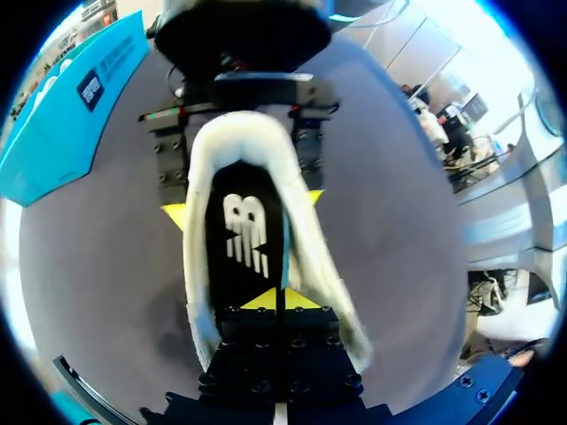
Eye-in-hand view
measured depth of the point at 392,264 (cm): 20.2
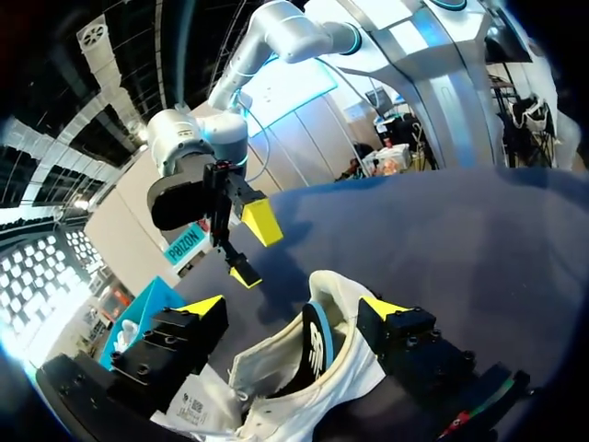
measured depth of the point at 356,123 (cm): 260.1
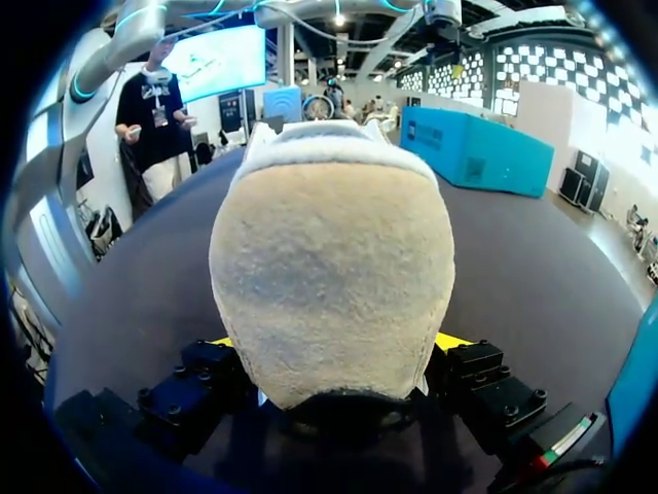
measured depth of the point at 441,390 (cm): 7.2
